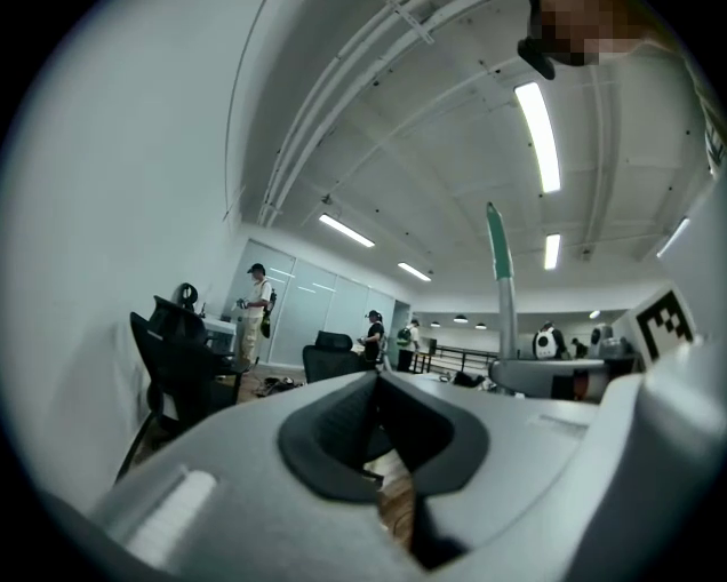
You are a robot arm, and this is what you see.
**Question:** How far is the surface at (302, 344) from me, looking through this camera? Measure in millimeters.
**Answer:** 3587mm from the camera.

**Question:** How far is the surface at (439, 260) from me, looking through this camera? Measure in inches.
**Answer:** 204.8in from the camera.

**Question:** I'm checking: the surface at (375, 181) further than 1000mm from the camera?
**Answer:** yes

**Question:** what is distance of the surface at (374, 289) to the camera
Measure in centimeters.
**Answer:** I'd estimate 500.1cm.

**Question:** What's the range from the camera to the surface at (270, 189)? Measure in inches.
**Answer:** Maybe 83.5in.

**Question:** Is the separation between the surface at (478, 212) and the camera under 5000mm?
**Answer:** yes

